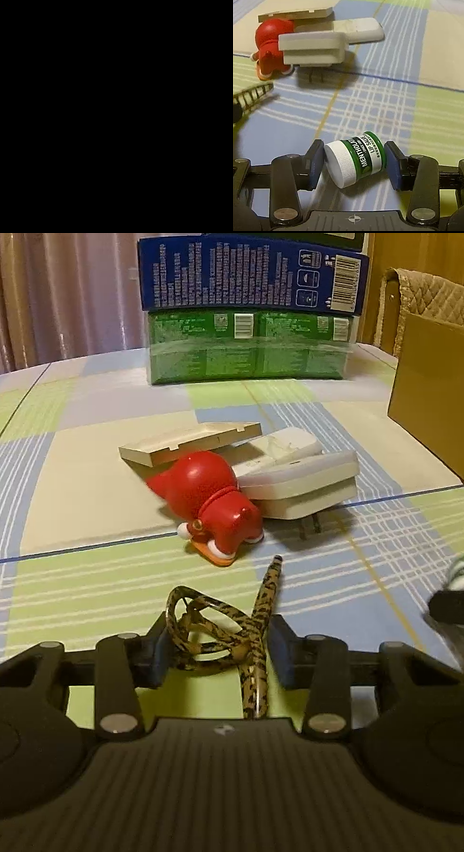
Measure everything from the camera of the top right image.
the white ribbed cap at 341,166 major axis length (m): 0.026
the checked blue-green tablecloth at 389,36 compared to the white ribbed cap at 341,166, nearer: white ribbed cap
